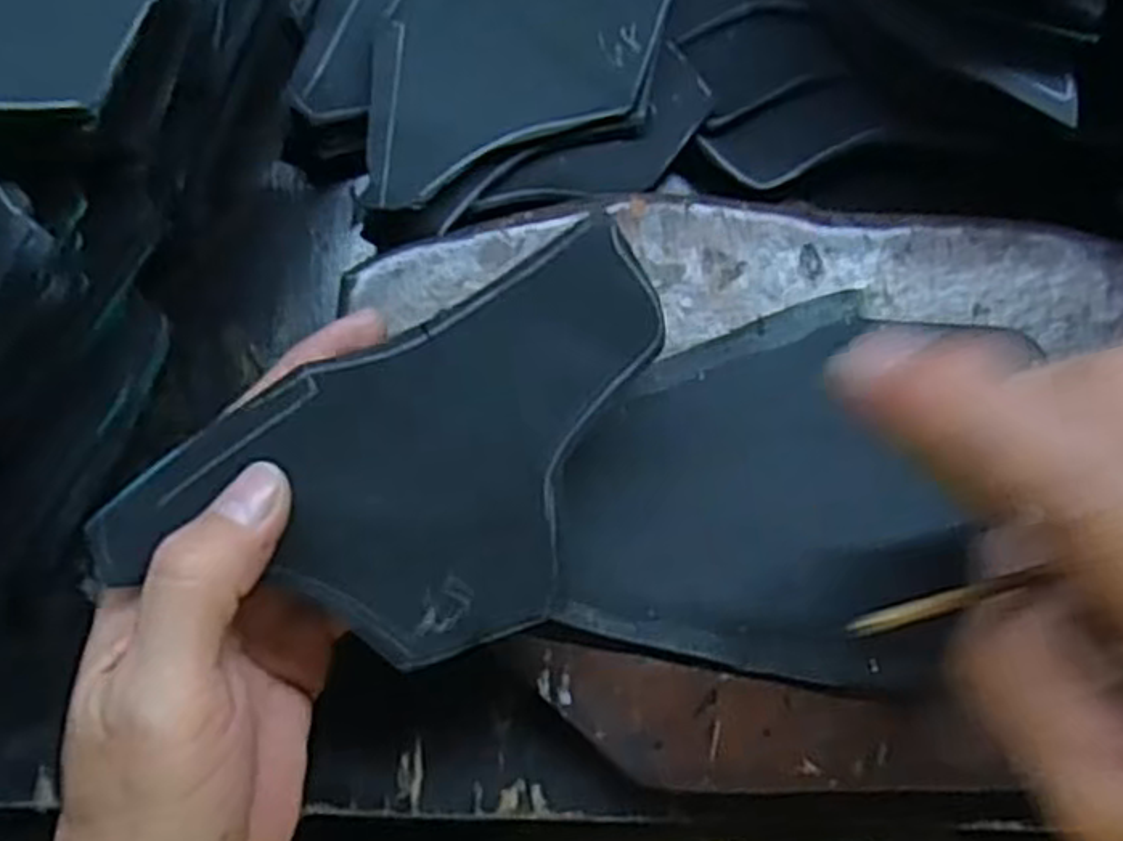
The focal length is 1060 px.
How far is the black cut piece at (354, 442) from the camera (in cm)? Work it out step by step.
Endpoints: (96, 580), (652, 286)
Actual size ≈ 15.4 cm
Size in pixels = √((652 − 96)² + (580 − 286)²) = 629 px
Distance from the camera = focal length × actual size / size in pixels = 1060 × 15.4 / 629 = 26.0 cm
